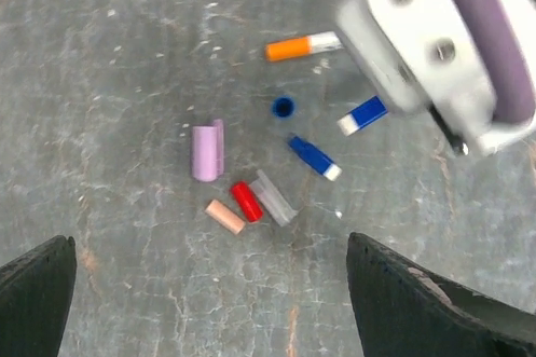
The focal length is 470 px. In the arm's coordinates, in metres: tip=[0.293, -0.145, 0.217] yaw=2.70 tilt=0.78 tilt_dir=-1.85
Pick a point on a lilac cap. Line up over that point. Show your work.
Lilac cap: pixel (206, 134)
Where the gripper would land: (254, 182)
Offset right in the image: about -0.034 m
Offset up in the image: about 0.036 m
Image right, in the arm's axes = (cos(yaw), sin(yaw)) = (cos(2.70), sin(2.70)) = (-0.904, 0.427)
Image up, in the arm's axes = (-sin(yaw), cos(yaw)) = (-0.427, -0.904)
Move = offset right * image right + offset up * image up = -0.034 * (-0.904, 0.427) + 0.036 * (-0.427, -0.904) = (0.015, -0.047) m
New position = tip + move = (0.293, -0.145) + (0.015, -0.047) = (0.308, -0.192) m
Length of the move = sqrt(0.015^2 + (-0.047)^2) = 0.049 m
Lined up before moving (within 0.02 m)? 0.049 >= 0.02, so no
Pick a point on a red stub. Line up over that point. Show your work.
Red stub: pixel (244, 196)
Where the gripper would land: (254, 182)
Offset right in the image: about -0.007 m
Offset up in the image: about -0.010 m
Image right, in the arm's axes = (cos(yaw), sin(yaw)) = (cos(2.70), sin(2.70)) = (-0.904, 0.427)
Image up, in the arm's axes = (-sin(yaw), cos(yaw)) = (-0.427, -0.904)
Move = offset right * image right + offset up * image up = -0.007 * (-0.904, 0.427) + (-0.010) * (-0.427, -0.904) = (0.011, 0.006) m
New position = tip + move = (0.293, -0.145) + (0.011, 0.006) = (0.304, -0.139) m
Length of the move = sqrt(0.011^2 + 0.006^2) = 0.013 m
Lined up before moving (within 0.02 m)? 0.013 < 0.02, so yes
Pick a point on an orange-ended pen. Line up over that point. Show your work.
Orange-ended pen: pixel (304, 44)
Where the gripper would land: (254, 182)
Offset right in the image: about 0.036 m
Offset up in the image: about 0.098 m
Image right, in the arm's axes = (cos(yaw), sin(yaw)) = (cos(2.70), sin(2.70)) = (-0.904, 0.427)
Image up, in the arm's axes = (-sin(yaw), cos(yaw)) = (-0.427, -0.904)
Move = offset right * image right + offset up * image up = 0.036 * (-0.904, 0.427) + 0.098 * (-0.427, -0.904) = (-0.074, -0.073) m
New position = tip + move = (0.293, -0.145) + (-0.074, -0.073) = (0.219, -0.218) m
Length of the move = sqrt((-0.074)^2 + (-0.073)^2) = 0.104 m
Lined up before moving (within 0.02 m)? 0.104 >= 0.02, so no
